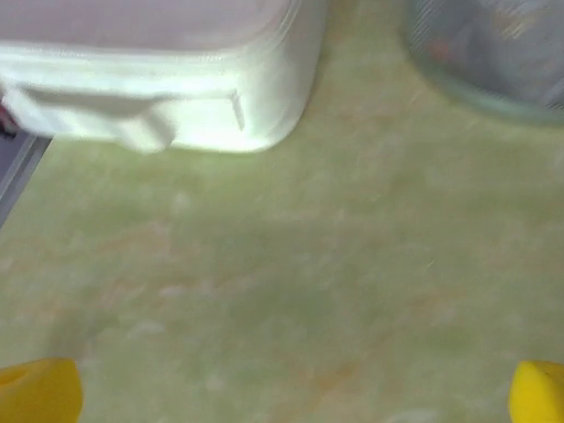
Please tell me the depth of pixel (x=352, y=38) as seen from the camera. Measure in cm. Leave out the unit.
=> 38.8
Please tell me the depth of pixel (x=23, y=286) as seen from the camera. Measure in cm. Leave out the unit.
=> 29.4
Please tell me the depth of pixel (x=235, y=103) as seen from the camera. Measure in cm. Leave out the unit.
=> 28.4
